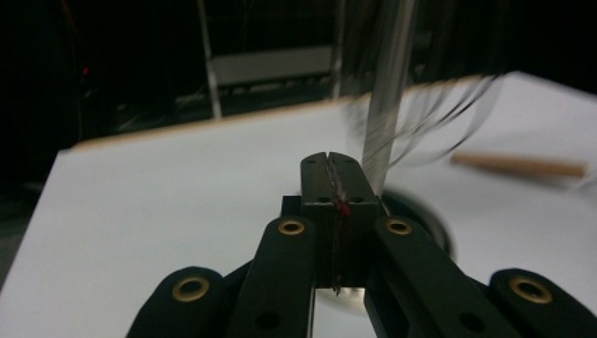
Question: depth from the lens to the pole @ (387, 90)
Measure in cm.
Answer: 18.5cm

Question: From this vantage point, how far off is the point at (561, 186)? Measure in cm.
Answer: 31.8cm

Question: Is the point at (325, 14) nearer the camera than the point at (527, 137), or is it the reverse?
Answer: the point at (527, 137)

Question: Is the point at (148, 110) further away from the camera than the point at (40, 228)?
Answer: yep

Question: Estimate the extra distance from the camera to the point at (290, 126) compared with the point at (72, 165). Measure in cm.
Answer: 8.5cm

